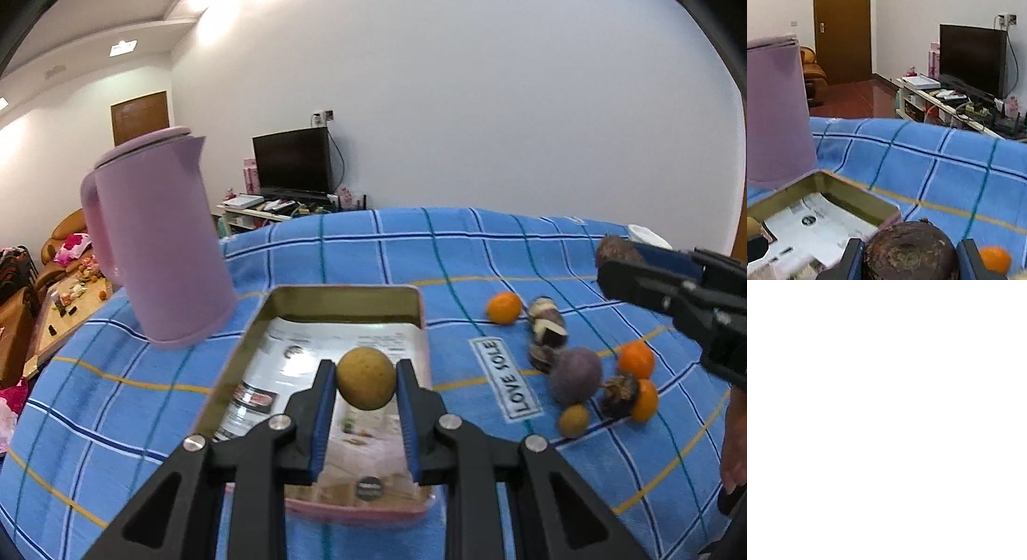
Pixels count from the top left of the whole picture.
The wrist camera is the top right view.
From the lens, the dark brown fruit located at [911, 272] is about 9.7 centimetres away.
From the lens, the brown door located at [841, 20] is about 411.8 centimetres away.
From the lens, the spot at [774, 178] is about 42.6 centimetres away.
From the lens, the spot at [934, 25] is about 257.4 centimetres away.
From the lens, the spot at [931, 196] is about 38.1 centimetres away.
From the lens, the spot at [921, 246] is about 10.5 centimetres away.
